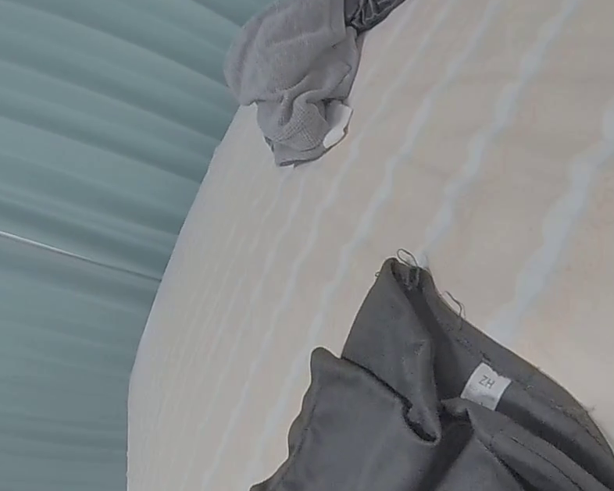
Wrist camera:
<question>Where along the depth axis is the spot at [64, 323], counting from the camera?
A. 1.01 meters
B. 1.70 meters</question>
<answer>B. 1.70 meters</answer>
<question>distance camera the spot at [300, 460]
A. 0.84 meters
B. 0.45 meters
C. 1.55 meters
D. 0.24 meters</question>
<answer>D. 0.24 meters</answer>
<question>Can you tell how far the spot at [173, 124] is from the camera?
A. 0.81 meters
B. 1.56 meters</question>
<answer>B. 1.56 meters</answer>
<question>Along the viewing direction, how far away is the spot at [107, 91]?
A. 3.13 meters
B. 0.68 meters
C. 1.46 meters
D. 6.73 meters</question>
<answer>C. 1.46 meters</answer>
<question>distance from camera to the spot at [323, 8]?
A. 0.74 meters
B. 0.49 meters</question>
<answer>B. 0.49 meters</answer>
